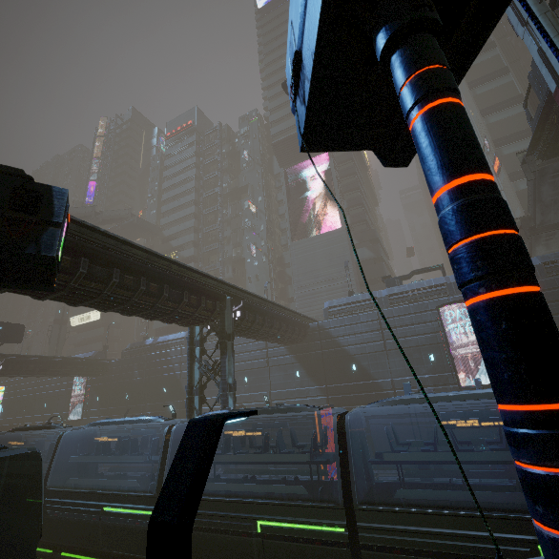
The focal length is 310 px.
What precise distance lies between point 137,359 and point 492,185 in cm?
4562

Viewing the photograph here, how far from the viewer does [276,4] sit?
62019mm

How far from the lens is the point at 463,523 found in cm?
860

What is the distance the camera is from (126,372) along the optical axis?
41.7 metres

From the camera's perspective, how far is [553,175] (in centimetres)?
2391

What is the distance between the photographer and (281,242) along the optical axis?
52540 mm

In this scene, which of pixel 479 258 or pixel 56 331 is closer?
pixel 479 258

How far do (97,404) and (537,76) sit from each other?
56.3 meters

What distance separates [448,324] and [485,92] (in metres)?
42.7

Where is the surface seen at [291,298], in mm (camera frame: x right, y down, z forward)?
(1970, 2927, 49403)

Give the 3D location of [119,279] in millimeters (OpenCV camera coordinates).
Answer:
(-6738, -2, 13062)

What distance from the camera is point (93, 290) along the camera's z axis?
41.0ft

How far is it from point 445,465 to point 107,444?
21478 millimetres

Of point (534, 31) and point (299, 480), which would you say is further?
point (534, 31)

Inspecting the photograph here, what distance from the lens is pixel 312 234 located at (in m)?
68.8

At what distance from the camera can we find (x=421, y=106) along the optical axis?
1498 millimetres

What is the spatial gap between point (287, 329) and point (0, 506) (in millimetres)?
19414

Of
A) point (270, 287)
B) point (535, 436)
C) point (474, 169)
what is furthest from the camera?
point (270, 287)

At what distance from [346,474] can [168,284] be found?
11339 mm

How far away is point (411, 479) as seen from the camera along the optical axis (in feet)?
63.1

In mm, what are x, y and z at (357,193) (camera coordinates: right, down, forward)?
(12658, -14082, 48852)

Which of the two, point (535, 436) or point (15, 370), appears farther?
point (15, 370)

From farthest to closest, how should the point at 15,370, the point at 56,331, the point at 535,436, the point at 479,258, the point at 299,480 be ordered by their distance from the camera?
the point at 56,331 > the point at 15,370 > the point at 299,480 > the point at 479,258 > the point at 535,436
